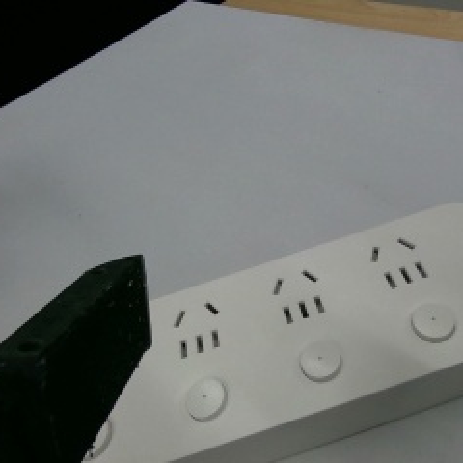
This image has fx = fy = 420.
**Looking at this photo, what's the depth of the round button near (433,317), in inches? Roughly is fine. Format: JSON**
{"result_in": 6}

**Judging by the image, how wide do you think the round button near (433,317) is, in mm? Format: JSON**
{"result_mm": 14}

